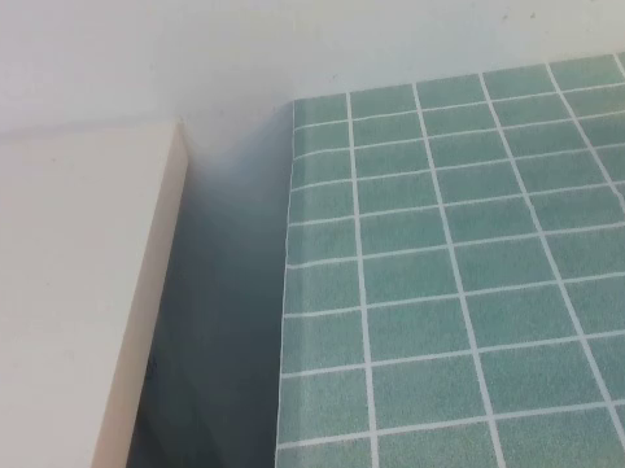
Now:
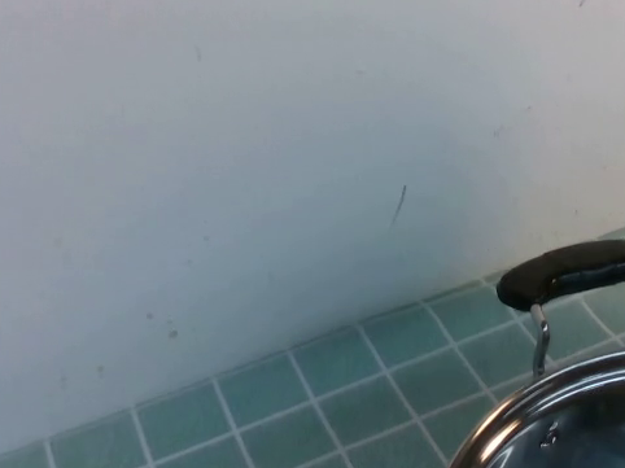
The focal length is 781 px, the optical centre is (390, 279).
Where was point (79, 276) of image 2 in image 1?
out of view
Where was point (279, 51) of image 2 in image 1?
out of view
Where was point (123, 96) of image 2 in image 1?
out of view
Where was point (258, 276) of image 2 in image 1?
out of view
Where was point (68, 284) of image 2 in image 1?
out of view
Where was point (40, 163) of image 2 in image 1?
out of view
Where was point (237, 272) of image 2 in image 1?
out of view
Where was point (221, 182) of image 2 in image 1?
out of view
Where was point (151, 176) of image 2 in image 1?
out of view
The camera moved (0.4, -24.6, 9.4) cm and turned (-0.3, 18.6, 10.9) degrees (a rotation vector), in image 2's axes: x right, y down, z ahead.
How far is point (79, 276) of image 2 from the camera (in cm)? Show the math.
Match in image 1: out of view, so can't triangulate
Depth by eye ≈ 42.6 cm
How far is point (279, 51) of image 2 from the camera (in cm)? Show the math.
Match in image 1: out of view, so can't triangulate
Depth by eye ≈ 39.1 cm
